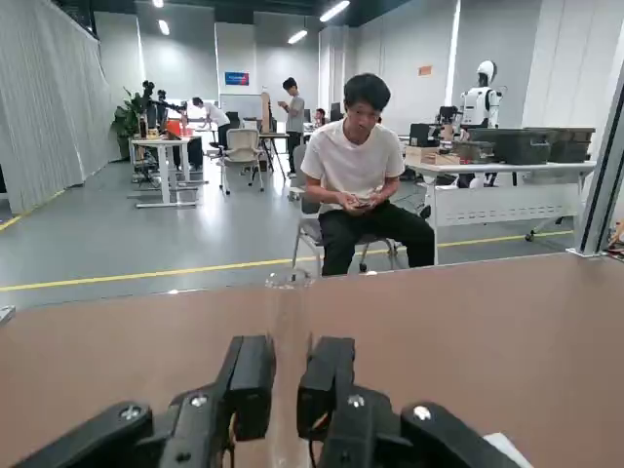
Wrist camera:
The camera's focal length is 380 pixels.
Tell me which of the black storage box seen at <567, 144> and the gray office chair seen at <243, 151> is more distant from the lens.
the gray office chair
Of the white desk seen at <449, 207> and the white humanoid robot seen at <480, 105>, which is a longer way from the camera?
the white humanoid robot
